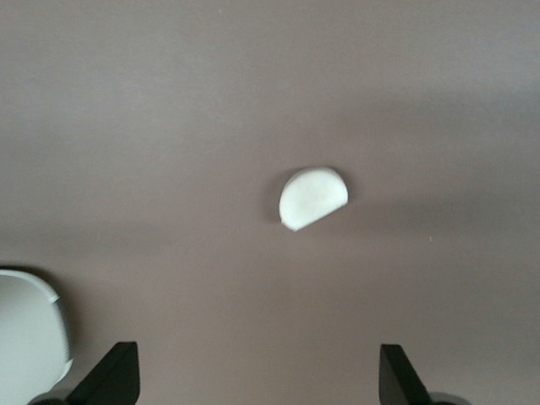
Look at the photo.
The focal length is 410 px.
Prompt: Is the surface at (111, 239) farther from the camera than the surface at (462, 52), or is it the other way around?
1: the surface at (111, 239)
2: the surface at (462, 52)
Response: 1

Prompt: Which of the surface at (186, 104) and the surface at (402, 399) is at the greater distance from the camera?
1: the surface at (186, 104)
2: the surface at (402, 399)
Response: 1

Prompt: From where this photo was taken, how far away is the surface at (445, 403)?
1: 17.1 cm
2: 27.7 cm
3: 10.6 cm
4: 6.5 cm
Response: 3

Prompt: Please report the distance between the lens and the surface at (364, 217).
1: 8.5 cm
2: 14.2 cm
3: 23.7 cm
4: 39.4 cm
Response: 4

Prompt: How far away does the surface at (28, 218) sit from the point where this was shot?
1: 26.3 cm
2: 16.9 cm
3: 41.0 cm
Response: 3

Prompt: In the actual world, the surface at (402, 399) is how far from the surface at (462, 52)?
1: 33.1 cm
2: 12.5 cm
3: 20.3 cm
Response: 1

